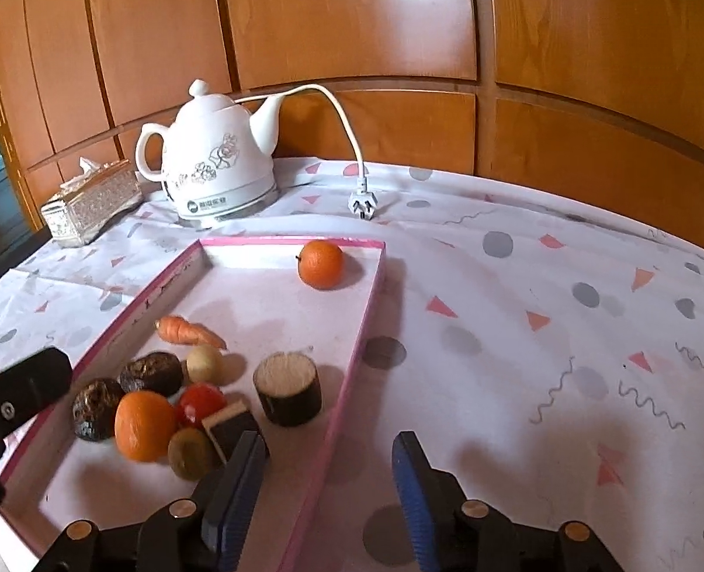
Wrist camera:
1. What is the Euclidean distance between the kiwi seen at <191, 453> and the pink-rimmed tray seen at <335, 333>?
Approximately 12.7 cm
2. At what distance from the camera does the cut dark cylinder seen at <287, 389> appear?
Approximately 17.2 cm
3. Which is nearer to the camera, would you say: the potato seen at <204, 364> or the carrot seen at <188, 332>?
The potato
